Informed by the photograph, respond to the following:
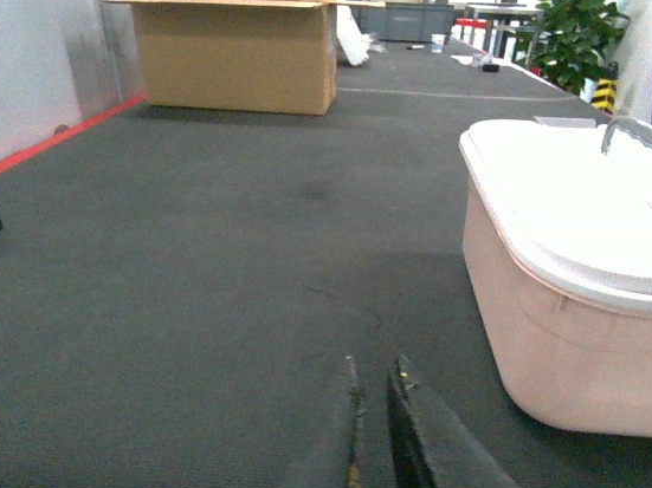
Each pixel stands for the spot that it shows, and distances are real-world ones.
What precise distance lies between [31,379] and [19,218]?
351 millimetres

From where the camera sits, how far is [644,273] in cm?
25.1

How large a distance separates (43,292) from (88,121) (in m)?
0.723

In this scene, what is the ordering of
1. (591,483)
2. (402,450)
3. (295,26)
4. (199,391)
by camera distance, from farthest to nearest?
(295,26)
(199,391)
(591,483)
(402,450)

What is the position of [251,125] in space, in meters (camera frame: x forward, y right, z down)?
(1.085, -0.167, -0.264)

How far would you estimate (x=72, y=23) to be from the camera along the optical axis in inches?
41.46

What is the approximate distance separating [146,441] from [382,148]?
754 mm

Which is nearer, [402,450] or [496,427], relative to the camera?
[402,450]

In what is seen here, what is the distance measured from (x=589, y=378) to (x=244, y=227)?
1.504 feet

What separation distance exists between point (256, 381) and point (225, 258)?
0.699ft

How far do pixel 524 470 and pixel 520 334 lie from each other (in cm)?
9.4

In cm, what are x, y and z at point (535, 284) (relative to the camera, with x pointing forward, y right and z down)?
(29.4, 13.0, 2.5)

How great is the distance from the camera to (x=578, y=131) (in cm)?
48.9

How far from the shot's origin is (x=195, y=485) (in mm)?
311

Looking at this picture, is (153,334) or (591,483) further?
(153,334)

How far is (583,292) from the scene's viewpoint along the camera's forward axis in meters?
0.256

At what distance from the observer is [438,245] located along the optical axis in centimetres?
60.8

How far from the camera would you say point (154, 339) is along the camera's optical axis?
43.5cm

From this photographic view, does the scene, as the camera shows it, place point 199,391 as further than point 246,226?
No

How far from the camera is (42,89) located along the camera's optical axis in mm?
965

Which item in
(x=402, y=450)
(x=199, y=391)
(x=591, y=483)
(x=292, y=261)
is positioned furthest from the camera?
(x=292, y=261)

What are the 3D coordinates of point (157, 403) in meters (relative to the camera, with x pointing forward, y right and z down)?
(0.369, -0.132, 0.125)

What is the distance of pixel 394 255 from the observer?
0.580 m
